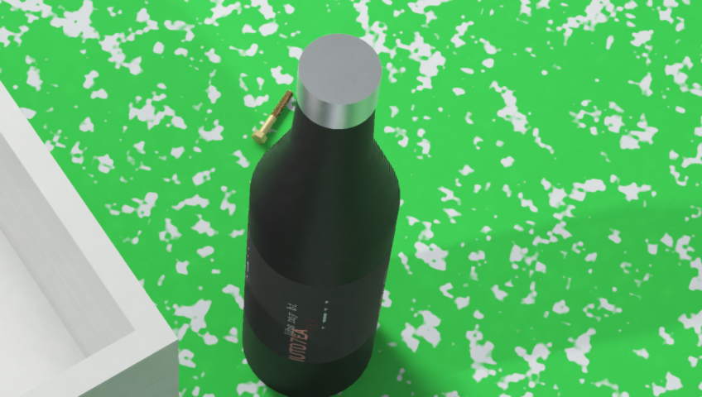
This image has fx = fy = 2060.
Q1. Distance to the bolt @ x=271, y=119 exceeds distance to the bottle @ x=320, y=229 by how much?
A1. 195 mm.

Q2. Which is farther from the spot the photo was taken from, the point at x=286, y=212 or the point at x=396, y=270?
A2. The point at x=396, y=270.

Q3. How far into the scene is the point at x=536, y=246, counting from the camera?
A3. 966 mm.

